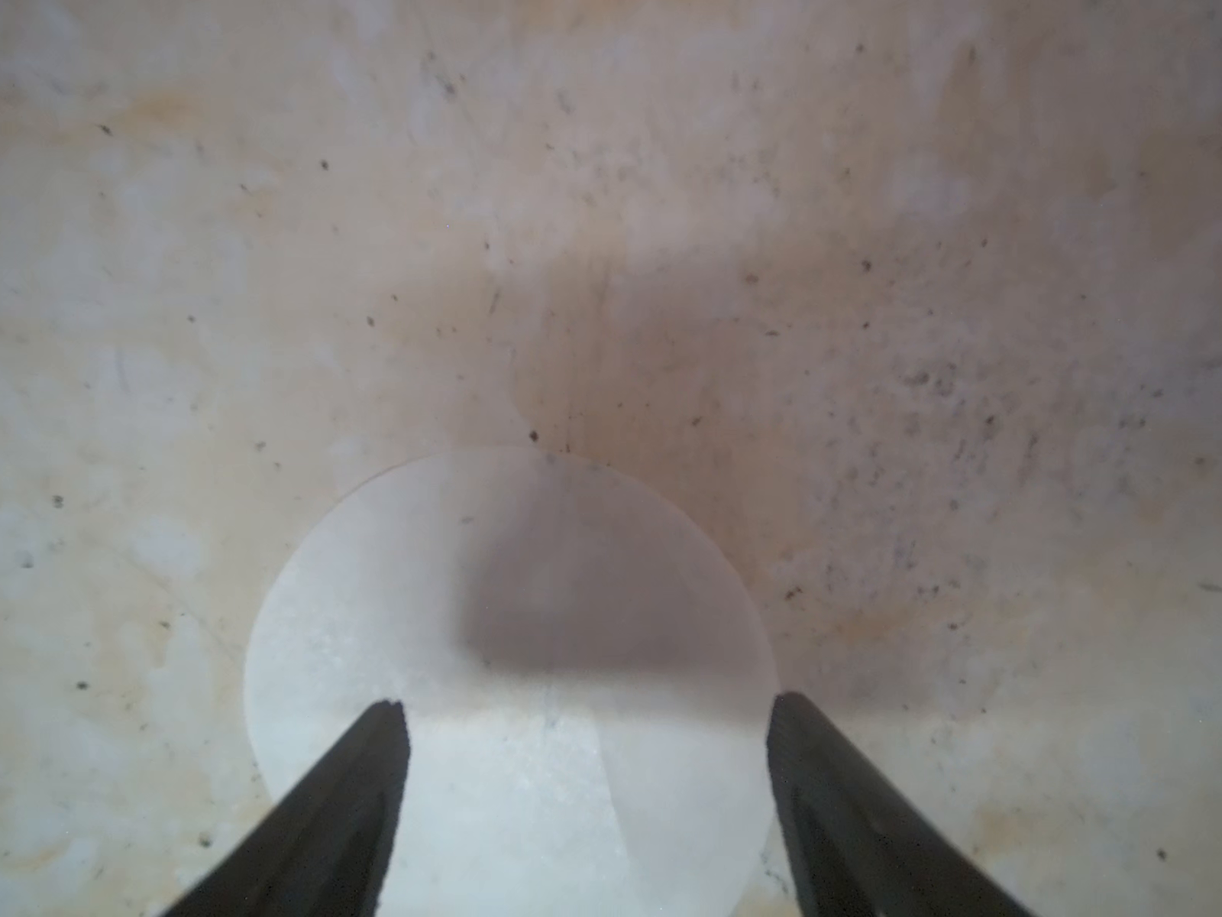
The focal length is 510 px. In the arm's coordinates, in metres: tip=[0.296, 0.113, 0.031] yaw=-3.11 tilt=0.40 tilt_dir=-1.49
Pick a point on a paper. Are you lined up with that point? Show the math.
Paper: pixel (510, 634)
Going straight down, the gripper lands at: (588, 678)
Gap right in the image: about -0.018 m
Gap up in the image: about 0.010 m
Image right, in the arm's axes = (cos(yaw), sin(yaw)) = (cos(-3.11), sin(-3.11)) = (-1.000, -0.032)
Image up, in the arm's axes = (-sin(yaw), cos(yaw)) = (0.032, -1.000)
Move = gap right * image right + gap up * image up = -0.018 * (-1.000, -0.032) + 0.010 * (0.032, -1.000) = (0.018, -0.009) m
Goal = tip + move = (0.296, 0.113) + (0.018, -0.009) = (0.314, 0.104) m
Length of the move = sqrt(0.018^2 + (-0.009)^2) = 0.02012 m
Lined up (within 0.02 m)? 0.02012 >= 0.02, so no
